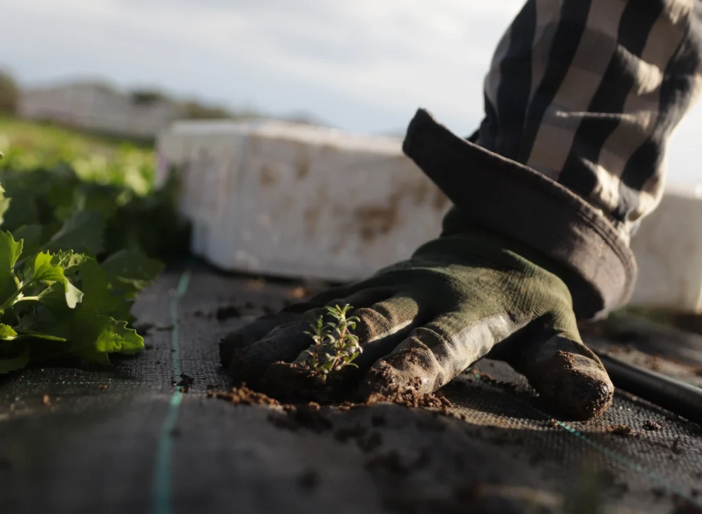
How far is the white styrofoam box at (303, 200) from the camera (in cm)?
93.8
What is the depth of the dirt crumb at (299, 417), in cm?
50.0
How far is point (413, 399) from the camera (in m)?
0.529
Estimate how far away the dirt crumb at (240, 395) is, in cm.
51.7
